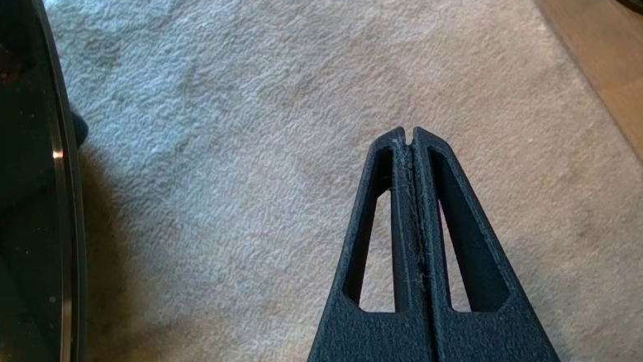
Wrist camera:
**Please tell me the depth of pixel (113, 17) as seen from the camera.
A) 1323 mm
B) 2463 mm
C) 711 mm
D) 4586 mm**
C)

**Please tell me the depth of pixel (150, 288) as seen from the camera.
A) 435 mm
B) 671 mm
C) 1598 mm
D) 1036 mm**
B)

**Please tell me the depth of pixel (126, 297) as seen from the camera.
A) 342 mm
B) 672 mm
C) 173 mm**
B)

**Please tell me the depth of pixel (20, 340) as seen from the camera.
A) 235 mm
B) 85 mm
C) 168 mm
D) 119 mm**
A)

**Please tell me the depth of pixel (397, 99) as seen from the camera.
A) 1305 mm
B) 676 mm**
B)

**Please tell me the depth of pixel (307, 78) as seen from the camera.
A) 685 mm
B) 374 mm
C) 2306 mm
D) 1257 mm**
A)

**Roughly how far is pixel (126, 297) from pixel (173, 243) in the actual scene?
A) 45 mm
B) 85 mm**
B)

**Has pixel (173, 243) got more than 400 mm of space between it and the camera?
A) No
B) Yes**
B)

